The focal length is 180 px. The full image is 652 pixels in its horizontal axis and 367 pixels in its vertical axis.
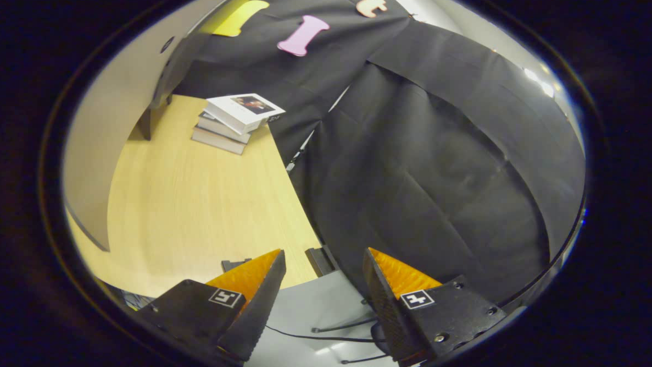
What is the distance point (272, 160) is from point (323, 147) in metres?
0.72

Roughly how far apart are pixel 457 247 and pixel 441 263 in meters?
0.15

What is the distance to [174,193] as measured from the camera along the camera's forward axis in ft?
0.84

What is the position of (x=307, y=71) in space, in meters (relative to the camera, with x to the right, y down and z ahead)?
(-0.092, -0.699, 0.817)

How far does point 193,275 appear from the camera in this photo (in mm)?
181

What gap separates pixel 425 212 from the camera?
0.85 meters

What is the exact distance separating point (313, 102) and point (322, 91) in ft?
0.33

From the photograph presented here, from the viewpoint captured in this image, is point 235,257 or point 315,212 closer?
point 235,257

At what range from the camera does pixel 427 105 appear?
75.2 centimetres

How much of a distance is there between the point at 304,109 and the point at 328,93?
193 millimetres

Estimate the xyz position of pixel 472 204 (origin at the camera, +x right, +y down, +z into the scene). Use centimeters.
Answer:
(73.4, 9.6, 67.9)

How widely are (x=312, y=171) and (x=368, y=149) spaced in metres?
0.45

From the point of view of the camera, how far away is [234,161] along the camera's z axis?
1.365 feet

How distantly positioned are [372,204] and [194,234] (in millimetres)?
949

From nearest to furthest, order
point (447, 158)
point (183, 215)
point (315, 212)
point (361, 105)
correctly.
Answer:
1. point (183, 215)
2. point (447, 158)
3. point (361, 105)
4. point (315, 212)

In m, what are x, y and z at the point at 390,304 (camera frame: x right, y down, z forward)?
(0.034, 0.067, 0.067)

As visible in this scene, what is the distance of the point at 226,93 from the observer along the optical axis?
2.213 ft

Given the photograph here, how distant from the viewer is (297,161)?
1353 mm

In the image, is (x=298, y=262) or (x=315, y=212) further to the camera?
(x=315, y=212)

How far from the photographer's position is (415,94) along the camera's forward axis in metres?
0.78

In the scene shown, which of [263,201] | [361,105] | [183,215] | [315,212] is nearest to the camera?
[183,215]

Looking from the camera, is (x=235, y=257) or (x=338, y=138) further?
(x=338, y=138)

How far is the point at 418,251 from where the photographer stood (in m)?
0.89
